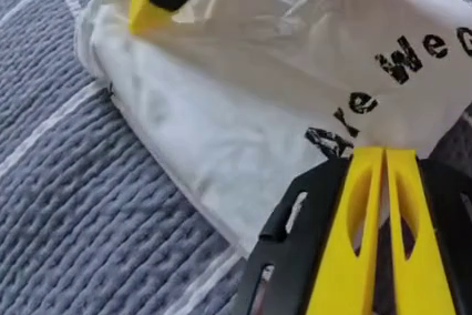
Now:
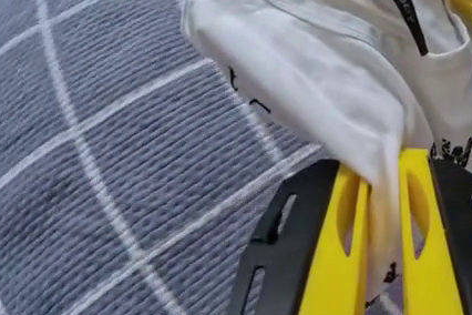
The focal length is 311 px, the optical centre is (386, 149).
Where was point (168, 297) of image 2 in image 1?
hidden
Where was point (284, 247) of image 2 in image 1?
on the gripper
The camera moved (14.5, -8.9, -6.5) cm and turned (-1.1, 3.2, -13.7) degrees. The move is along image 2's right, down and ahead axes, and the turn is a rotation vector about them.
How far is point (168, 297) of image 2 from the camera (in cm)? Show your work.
In image 1: hidden, so can't triangulate
Depth ≈ 23.0 cm
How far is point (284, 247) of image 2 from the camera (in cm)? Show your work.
In image 1: it moves with the camera, so can't triangulate
Depth ≈ 7.8 cm
